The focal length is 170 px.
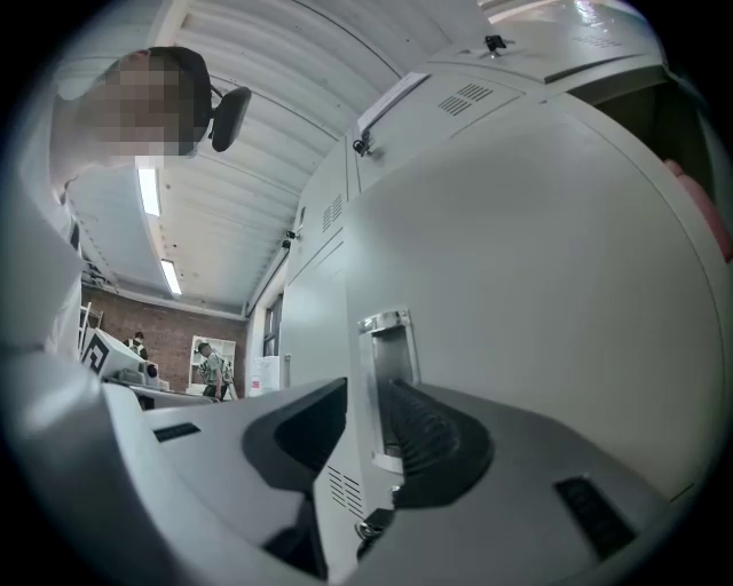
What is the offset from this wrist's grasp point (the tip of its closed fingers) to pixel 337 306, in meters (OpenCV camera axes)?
(-0.036, -0.036, 0.122)

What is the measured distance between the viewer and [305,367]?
26.2 centimetres

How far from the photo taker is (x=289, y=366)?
314mm

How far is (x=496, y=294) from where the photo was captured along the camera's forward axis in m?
0.101

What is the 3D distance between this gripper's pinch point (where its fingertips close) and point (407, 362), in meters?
0.033

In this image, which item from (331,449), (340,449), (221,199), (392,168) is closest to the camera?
(331,449)

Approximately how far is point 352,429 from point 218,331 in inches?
190.52

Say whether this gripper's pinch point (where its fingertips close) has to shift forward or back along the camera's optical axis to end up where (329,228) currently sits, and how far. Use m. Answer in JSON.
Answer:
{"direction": "forward", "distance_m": 0.203}

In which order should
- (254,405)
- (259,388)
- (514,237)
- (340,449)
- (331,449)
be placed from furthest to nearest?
(259,388) → (340,449) → (514,237) → (331,449) → (254,405)

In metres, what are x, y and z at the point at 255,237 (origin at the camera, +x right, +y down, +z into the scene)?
(-1.558, -0.775, 2.071)

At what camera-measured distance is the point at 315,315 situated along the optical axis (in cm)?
27.2

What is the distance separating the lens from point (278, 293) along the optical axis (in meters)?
3.032

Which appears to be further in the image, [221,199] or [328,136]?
[221,199]

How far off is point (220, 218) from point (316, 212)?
87.44 inches

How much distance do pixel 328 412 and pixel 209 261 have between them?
3.445 meters

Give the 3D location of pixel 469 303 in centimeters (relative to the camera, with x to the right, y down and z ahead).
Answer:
(6.8, 0.7, 10.8)

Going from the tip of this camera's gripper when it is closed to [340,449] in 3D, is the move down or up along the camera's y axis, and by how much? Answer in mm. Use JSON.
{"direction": "down", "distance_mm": 132}

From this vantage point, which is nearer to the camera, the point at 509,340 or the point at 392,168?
the point at 509,340

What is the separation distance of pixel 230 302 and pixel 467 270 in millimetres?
5013

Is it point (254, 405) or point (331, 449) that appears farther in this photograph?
point (331, 449)

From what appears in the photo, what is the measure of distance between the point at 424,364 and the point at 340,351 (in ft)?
0.393

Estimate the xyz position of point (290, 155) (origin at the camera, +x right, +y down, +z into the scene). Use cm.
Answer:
(-71.5, -126.1, 123.9)

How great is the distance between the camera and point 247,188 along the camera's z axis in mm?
1419

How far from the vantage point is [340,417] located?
0.301 ft

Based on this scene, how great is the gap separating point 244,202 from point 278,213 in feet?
1.370

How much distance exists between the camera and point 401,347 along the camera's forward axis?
0.372ft

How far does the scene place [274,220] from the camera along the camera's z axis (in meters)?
1.885
